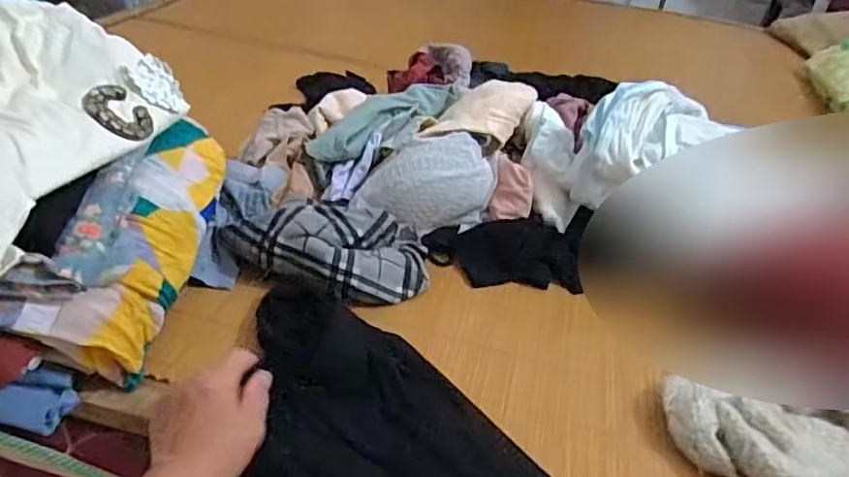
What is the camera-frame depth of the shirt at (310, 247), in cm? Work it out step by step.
Edge pixels: (216, 232), (427, 268)
Actual size across the view ≈ 23.6 cm
Size in pixels = sqrt((427 - 216)^2 + (268 - 232)^2) = 214 px
Focal length ≈ 600 px
Distance = focal length * actual size / size in pixels = 600 * 23.6 / 214 = 66.2 cm
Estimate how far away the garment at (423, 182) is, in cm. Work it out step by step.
Edge pixels: (351, 200), (493, 172)
Actual size across the view ≈ 17.4 cm
Size in pixels = sqrt((493 - 351)^2 + (200 - 172)^2) = 145 px
Distance = focal length * actual size / size in pixels = 600 * 17.4 / 145 = 72.0 cm
